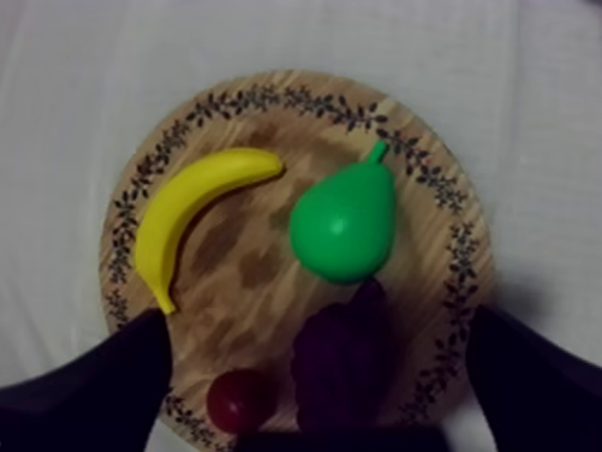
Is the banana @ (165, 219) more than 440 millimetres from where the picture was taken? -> No
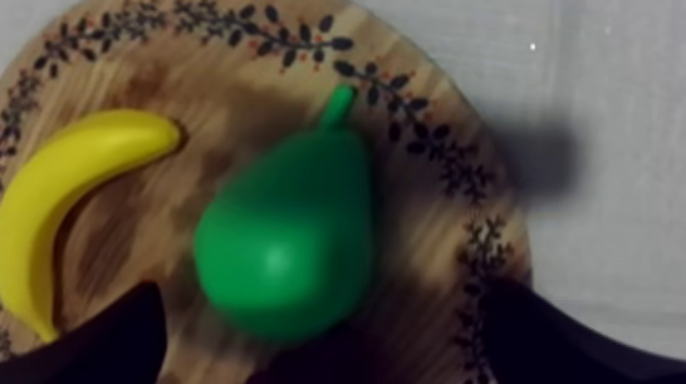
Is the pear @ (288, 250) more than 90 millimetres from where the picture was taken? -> Yes
